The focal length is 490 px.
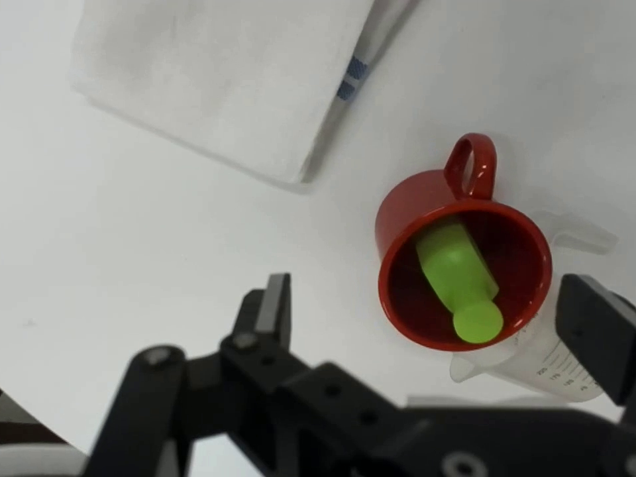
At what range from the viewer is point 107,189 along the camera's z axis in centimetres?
31.3

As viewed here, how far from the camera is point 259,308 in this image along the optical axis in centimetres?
13.7

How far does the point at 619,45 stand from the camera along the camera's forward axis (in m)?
0.279

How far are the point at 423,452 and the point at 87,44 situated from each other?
10.50 inches

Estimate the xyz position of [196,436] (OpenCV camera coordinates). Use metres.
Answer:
(-0.029, 0.047, 0.115)

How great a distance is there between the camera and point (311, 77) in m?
0.265

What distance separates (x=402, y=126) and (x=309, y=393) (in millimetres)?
234

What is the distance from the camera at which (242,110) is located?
279mm

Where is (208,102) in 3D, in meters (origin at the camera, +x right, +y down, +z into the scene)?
(-0.062, -0.077, 0.278)

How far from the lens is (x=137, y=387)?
9.9 cm

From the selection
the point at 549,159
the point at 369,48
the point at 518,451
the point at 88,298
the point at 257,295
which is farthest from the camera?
the point at 88,298

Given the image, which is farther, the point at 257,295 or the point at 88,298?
the point at 88,298

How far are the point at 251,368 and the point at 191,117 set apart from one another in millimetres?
209

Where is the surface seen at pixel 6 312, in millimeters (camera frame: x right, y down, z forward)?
(-220, 52, 351)

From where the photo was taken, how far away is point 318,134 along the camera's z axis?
27.9cm

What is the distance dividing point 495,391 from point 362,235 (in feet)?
0.585

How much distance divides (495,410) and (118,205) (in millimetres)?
281

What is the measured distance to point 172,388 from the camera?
0.323 ft

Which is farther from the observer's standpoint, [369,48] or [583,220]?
[583,220]

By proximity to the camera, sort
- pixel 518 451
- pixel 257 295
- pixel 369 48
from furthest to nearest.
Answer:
pixel 369 48, pixel 257 295, pixel 518 451

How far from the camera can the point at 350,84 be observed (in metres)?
0.277

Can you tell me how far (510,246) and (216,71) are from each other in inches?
7.40

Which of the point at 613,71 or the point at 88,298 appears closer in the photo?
the point at 613,71
